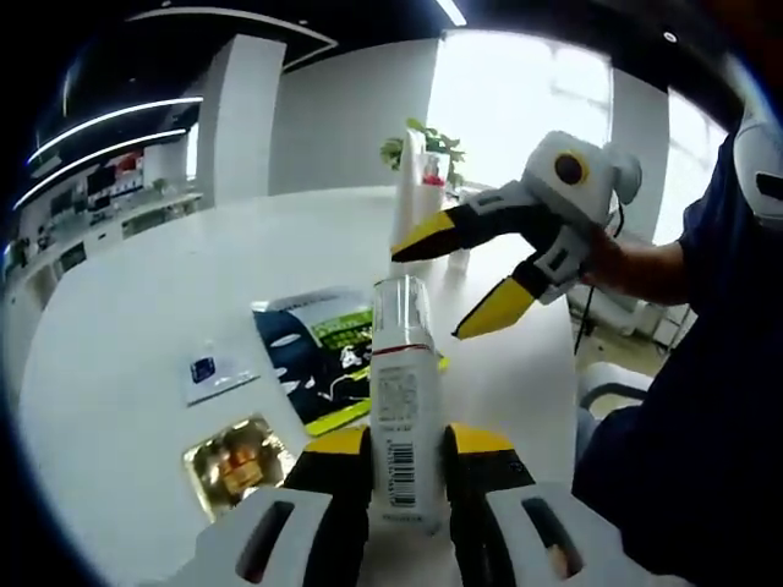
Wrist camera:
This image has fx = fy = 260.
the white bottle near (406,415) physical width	1.1 in
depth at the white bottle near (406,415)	3.7 in
